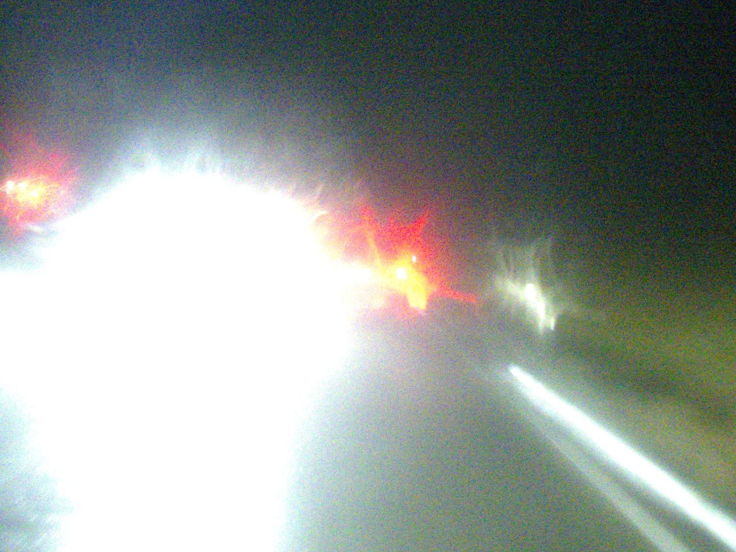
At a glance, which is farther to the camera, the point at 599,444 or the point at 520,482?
the point at 599,444

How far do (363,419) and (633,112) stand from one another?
34.7 metres

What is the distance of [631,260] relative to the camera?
3092cm

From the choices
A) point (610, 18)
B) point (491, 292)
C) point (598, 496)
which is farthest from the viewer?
point (610, 18)

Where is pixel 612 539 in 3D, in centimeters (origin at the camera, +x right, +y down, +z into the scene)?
(126, 135, 890)

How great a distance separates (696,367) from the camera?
17.1m

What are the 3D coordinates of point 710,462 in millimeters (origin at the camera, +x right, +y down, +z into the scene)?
(2025, 1096, 10185)

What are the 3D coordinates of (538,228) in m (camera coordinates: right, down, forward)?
(2.32, -0.64, 23.50)

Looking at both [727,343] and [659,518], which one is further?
[727,343]

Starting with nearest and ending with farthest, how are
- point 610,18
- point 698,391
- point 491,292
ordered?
1. point 698,391
2. point 491,292
3. point 610,18

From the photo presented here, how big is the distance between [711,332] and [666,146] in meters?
13.0

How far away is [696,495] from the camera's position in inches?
387

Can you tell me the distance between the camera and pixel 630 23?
157ft

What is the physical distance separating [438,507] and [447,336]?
16.7m

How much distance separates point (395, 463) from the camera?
11.8 metres

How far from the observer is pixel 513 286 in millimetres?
23614

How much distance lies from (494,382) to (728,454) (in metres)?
8.95

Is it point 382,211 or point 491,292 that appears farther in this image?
point 382,211

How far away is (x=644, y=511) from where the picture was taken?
31.7 ft

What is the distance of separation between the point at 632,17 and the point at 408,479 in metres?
38.3

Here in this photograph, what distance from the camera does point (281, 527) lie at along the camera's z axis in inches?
362

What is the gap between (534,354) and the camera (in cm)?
2046

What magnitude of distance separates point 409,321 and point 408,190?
203 cm
